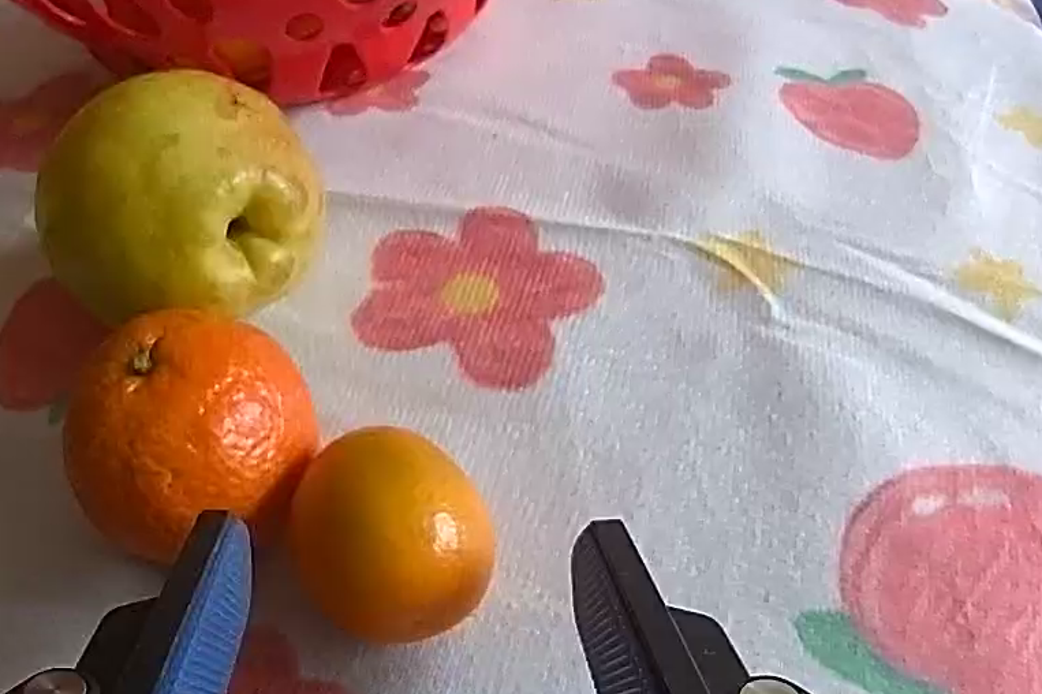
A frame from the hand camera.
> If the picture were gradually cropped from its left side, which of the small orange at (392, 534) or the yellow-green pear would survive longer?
the small orange
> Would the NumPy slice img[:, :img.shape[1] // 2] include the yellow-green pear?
yes
